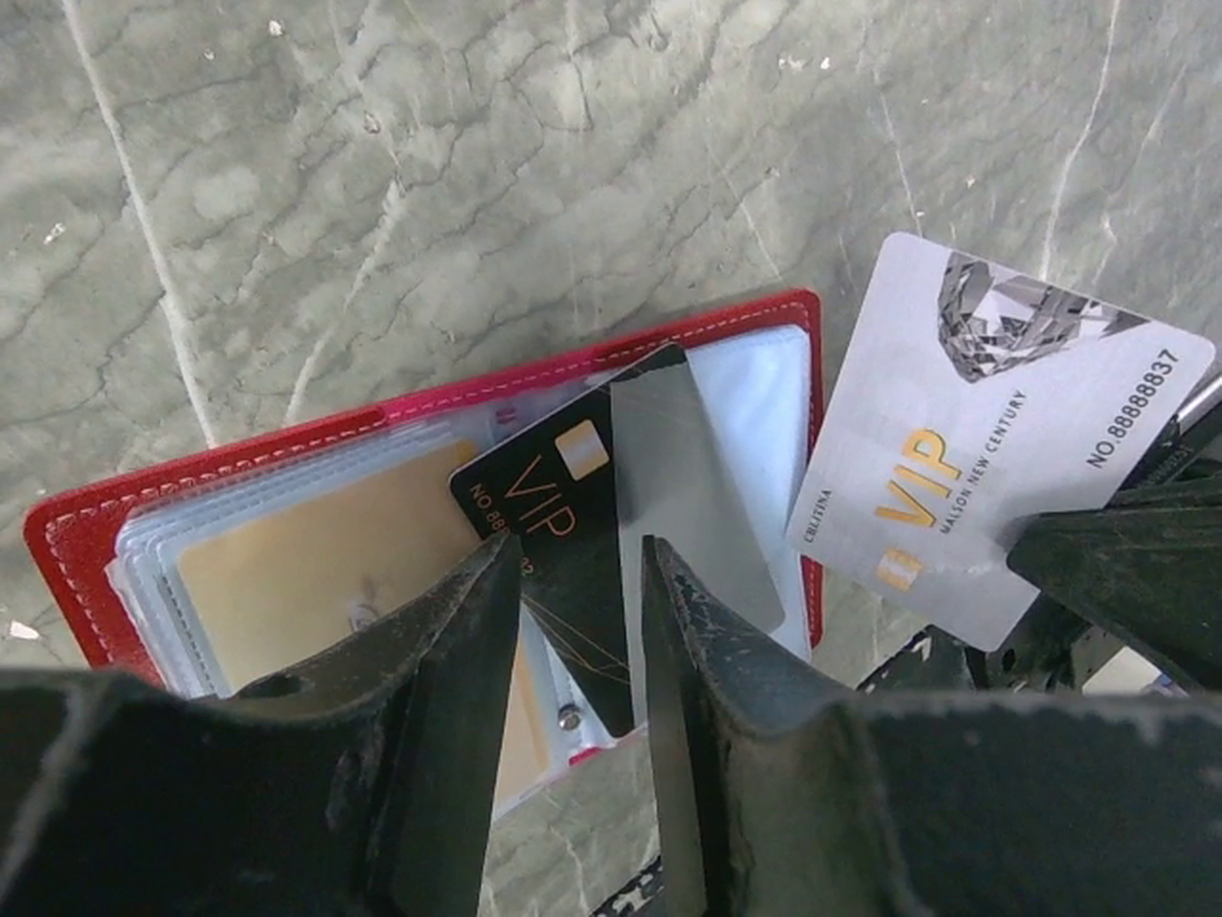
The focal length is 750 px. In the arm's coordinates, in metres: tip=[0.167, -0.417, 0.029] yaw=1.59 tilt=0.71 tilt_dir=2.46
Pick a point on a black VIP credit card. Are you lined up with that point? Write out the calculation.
Black VIP credit card: pixel (554, 488)
Going straight down, the gripper lands at: (593, 539)
Gap right in the image ≈ -0.009 m
Gap up in the image ≈ 0.013 m
Image right, in the arm's axes = (cos(yaw), sin(yaw)) = (cos(1.59), sin(1.59)) = (-0.019, 1.000)
Image up, in the arm's axes = (-sin(yaw), cos(yaw)) = (-1.000, -0.019)
Move = gap right * image right + gap up * image up = -0.009 * (-0.019, 1.000) + 0.013 * (-1.000, -0.019) = (-0.013, -0.009) m
Target = tip + move = (0.167, -0.417) + (-0.013, -0.009) = (0.154, -0.426) m
Distance to move = sqrt((-0.013)^2 + (-0.009)^2) = 0.016 m
Lined up (within 0.02 m)? 0.016 < 0.02, so yes
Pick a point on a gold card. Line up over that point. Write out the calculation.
Gold card: pixel (316, 574)
Going straight down, the gripper lands at: (593, 539)
Gap right in the image ≈ -0.055 m
Gap up in the image ≈ 0.005 m (as if seen from straight overhead; perspective puts the point's pixel below the landing spot)
Image right, in the arm's axes = (cos(yaw), sin(yaw)) = (cos(1.59), sin(1.59)) = (-0.019, 1.000)
Image up, in the arm's axes = (-sin(yaw), cos(yaw)) = (-1.000, -0.019)
Move = gap right * image right + gap up * image up = -0.055 * (-0.019, 1.000) + 0.005 * (-1.000, -0.019) = (-0.004, -0.055) m
Target = tip + move = (0.167, -0.417) + (-0.004, -0.055) = (0.163, -0.472) m
Distance to move = sqrt((-0.004)^2 + (-0.055)^2) = 0.055 m
Lined up to begin with (within 0.02 m)? 0.055 >= 0.02, so no
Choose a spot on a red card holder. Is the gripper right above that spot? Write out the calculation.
Red card holder: pixel (230, 455)
Going straight down, the gripper lands at: (593, 539)
Gap right in the image ≈ -0.065 m
Gap up in the image ≈ 0.027 m
Image right, in the arm's axes = (cos(yaw), sin(yaw)) = (cos(1.59), sin(1.59)) = (-0.019, 1.000)
Image up, in the arm's axes = (-sin(yaw), cos(yaw)) = (-1.000, -0.019)
Move = gap right * image right + gap up * image up = -0.065 * (-0.019, 1.000) + 0.027 * (-1.000, -0.019) = (-0.026, -0.066) m
Target = tip + move = (0.167, -0.417) + (-0.026, -0.066) = (0.141, -0.483) m
Distance to move = sqrt((-0.026)^2 + (-0.066)^2) = 0.071 m
Lined up (within 0.02 m)? 0.071 >= 0.02, so no
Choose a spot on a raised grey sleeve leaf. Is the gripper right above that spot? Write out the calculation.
Raised grey sleeve leaf: pixel (697, 488)
Going straight down, the gripper lands at: (593, 539)
Gap right in the image ≈ 0.026 m
Gap up in the image ≈ 0.006 m
Image right, in the arm's axes = (cos(yaw), sin(yaw)) = (cos(1.59), sin(1.59)) = (-0.019, 1.000)
Image up, in the arm's axes = (-sin(yaw), cos(yaw)) = (-1.000, -0.019)
Move = gap right * image right + gap up * image up = 0.026 * (-0.019, 1.000) + 0.006 * (-1.000, -0.019) = (-0.006, 0.026) m
Target = tip + move = (0.167, -0.417) + (-0.006, 0.026) = (0.161, -0.391) m
Distance to move = sqrt((-0.006)^2 + 0.026^2) = 0.027 m
Lined up (within 0.02 m)? 0.027 >= 0.02, so no
